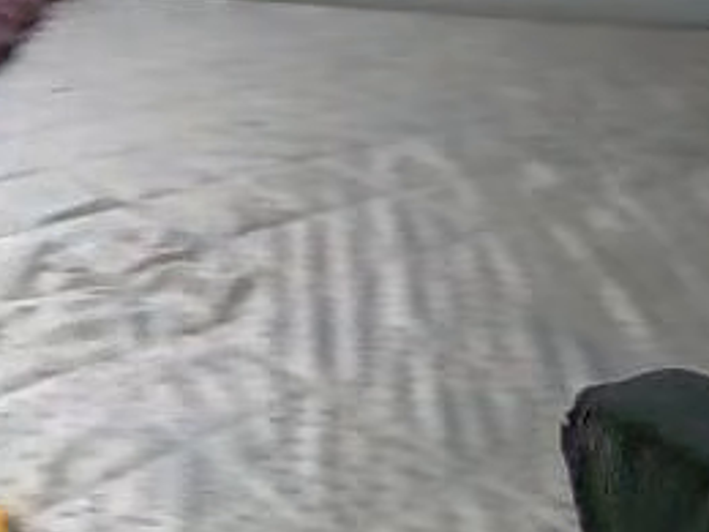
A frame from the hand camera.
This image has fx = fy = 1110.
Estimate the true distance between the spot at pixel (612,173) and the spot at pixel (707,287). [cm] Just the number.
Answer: 22.9
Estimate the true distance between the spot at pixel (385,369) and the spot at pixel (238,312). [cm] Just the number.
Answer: 10.4
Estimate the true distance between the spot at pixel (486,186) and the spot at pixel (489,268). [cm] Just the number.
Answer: 17.1
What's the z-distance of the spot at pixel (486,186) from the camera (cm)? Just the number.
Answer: 94.6
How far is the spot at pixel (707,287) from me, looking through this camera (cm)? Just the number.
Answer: 80.8
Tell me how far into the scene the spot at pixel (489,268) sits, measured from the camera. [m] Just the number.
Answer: 0.790
